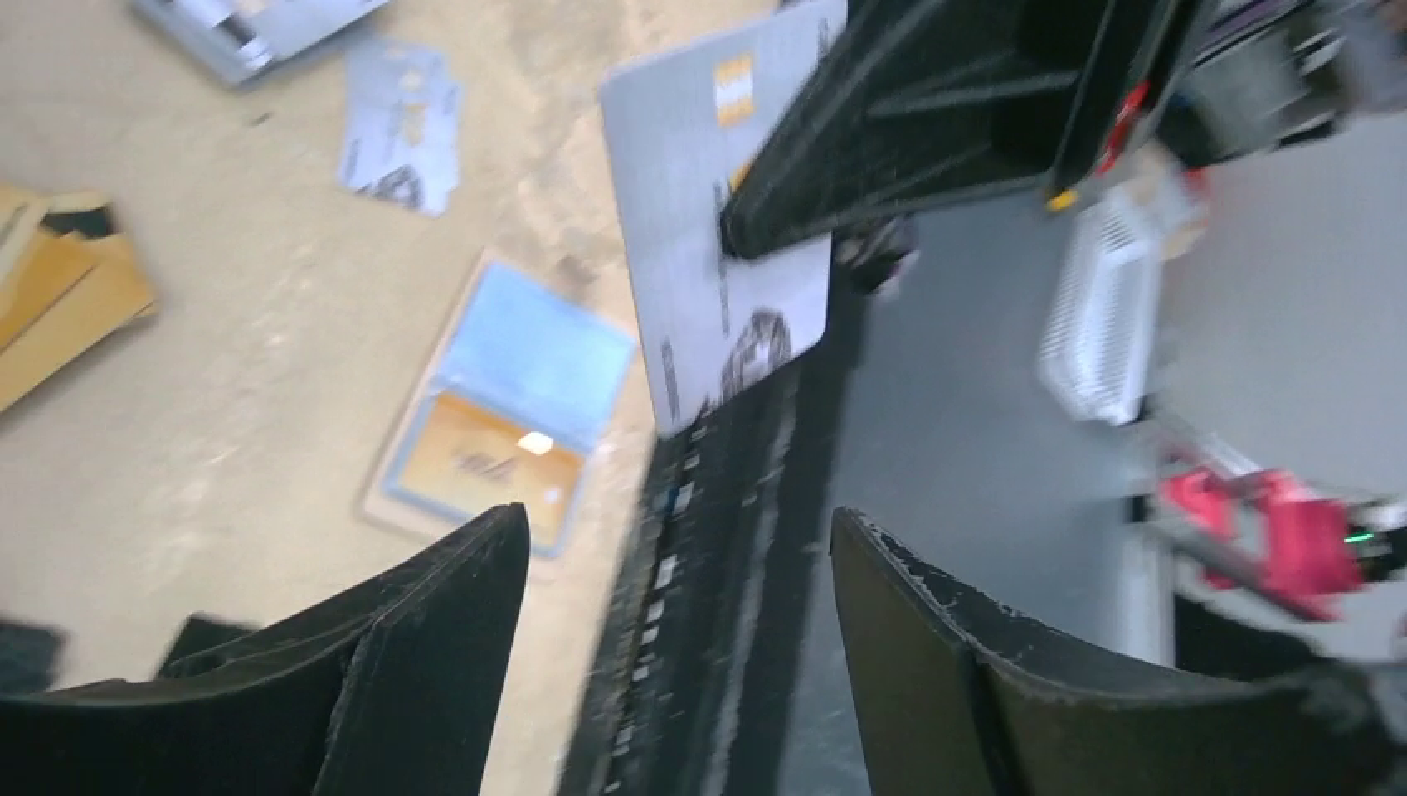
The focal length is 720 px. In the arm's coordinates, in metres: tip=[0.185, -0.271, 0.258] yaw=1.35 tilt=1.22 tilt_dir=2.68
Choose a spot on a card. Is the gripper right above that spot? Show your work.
Card: pixel (730, 315)
Where the gripper would land: (414, 579)
Gap right in the image ≈ 0.009 m
Gap up in the image ≈ 0.046 m
Image right, in the arm's axes = (cos(yaw), sin(yaw)) = (cos(1.35), sin(1.35)) = (0.219, 0.976)
Image up, in the arm's axes = (-sin(yaw), cos(yaw)) = (-0.976, 0.219)
Move = gap right × image right + gap up × image up = 0.009 × (0.219, 0.976) + 0.046 × (-0.976, 0.219) = (-0.043, 0.019) m
Target = tip + move = (0.185, -0.271) + (-0.043, 0.019) = (0.142, -0.252) m
Length of the move = √((-0.043)² + 0.019²) = 0.047 m
Lined up (within 0.02 m)? 0.047 ≥ 0.02, so no
